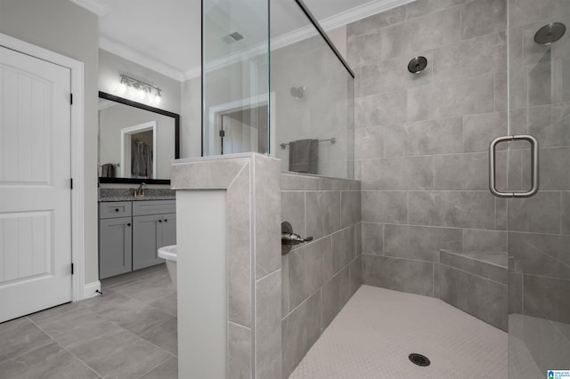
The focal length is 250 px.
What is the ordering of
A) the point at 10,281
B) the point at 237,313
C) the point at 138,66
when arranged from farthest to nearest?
the point at 138,66 → the point at 10,281 → the point at 237,313

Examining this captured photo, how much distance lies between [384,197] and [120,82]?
339cm

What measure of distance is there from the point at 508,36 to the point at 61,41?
3.10 metres

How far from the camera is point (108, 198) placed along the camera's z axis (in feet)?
8.60

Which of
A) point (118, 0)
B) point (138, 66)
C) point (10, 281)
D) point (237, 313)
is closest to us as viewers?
point (237, 313)

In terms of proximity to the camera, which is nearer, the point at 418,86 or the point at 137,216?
the point at 418,86

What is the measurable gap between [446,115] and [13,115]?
3332 mm

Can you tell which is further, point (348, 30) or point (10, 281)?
point (348, 30)

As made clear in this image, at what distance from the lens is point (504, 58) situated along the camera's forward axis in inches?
74.3

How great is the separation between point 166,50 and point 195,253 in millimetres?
3288

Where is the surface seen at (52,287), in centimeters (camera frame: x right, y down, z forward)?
(-189, 80, 207)

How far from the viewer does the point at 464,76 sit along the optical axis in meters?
2.00

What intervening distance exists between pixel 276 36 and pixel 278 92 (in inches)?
10.5

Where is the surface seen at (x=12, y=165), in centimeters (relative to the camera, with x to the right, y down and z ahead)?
(-203, -18, 189)

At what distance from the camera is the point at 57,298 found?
2.09 m

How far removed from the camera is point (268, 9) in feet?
3.75

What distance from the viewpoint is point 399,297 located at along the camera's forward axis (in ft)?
6.82

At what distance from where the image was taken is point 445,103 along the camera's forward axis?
2.06 meters

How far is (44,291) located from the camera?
2025 mm

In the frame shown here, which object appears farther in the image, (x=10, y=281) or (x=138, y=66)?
(x=138, y=66)

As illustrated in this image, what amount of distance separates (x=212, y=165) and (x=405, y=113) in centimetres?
191

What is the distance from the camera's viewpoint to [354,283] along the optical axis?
7.12 ft

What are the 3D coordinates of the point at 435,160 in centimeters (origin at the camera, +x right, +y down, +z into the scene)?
(124, -24, 209)
